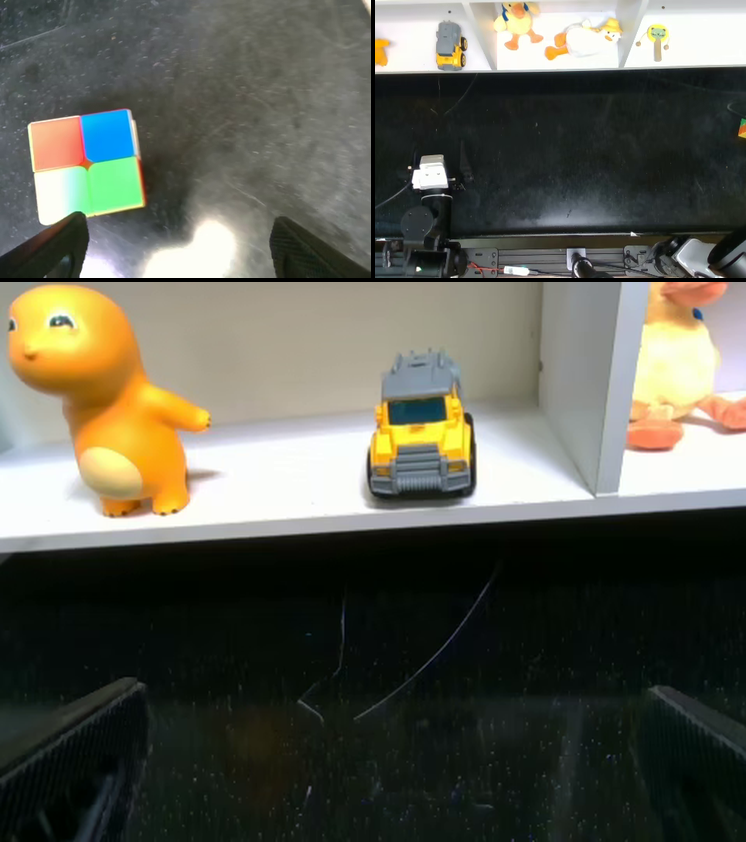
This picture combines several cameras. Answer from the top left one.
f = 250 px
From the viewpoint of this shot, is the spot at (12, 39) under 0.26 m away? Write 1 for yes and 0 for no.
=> 1
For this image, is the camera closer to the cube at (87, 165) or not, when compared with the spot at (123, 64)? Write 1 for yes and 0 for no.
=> 1
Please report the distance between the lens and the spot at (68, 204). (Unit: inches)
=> 4.7
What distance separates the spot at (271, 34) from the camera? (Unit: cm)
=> 21.2
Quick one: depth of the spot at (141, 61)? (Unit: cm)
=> 19.2
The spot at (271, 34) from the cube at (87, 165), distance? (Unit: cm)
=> 17.9
